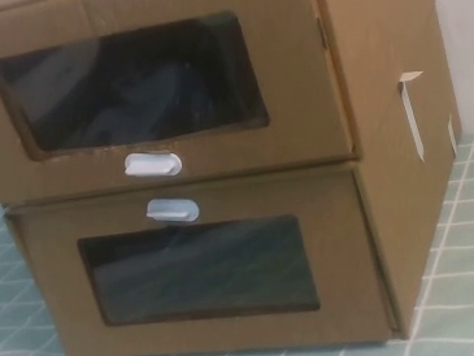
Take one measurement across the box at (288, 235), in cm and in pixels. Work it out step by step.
Real span ≈ 37.6 cm
Endpoints: (61, 338), (452, 162)
Apparent span = √((452 - 61)² + (338 - 162)²) = 429 px
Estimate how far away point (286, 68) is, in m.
0.47
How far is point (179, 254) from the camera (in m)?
0.56
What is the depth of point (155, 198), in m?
0.54
